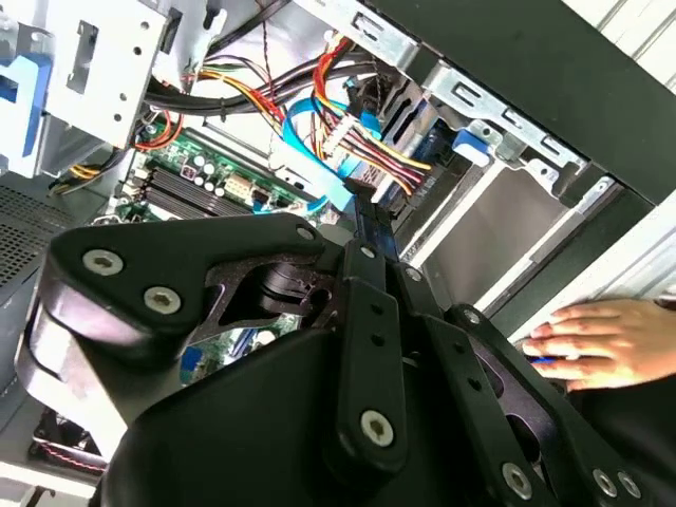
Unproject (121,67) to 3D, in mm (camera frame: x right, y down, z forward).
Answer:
(-87, -75, 167)

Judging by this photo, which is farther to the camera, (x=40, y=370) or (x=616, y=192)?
(x=616, y=192)

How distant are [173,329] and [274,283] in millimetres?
44

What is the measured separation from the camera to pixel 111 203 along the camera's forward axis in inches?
14.73

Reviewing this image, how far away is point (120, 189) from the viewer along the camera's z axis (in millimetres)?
366

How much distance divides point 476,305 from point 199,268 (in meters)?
0.18

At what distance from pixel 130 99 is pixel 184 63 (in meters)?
0.10

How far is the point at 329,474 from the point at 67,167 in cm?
21.8

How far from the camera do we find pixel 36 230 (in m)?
0.31

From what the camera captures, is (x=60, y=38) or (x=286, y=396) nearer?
(x=286, y=396)

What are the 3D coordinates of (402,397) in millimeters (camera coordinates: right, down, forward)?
(12, 26, 73)

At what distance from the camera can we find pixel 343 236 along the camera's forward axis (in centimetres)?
13.3

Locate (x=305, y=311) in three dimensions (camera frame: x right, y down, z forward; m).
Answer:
(-0.008, 0.016, 0.115)

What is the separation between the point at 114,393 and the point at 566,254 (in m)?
0.20

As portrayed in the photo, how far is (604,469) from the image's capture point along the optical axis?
0.273ft

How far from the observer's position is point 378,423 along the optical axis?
2.59 inches

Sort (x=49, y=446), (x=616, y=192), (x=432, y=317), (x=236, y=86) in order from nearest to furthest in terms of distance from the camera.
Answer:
1. (x=432, y=317)
2. (x=616, y=192)
3. (x=236, y=86)
4. (x=49, y=446)

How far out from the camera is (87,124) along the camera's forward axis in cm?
17.9

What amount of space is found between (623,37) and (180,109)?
1.067 feet

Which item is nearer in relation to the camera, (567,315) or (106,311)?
(106,311)

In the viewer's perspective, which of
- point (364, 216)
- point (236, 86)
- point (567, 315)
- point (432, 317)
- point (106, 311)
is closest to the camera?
point (106, 311)

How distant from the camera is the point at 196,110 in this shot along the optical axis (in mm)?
270

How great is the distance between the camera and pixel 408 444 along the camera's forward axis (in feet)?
0.21
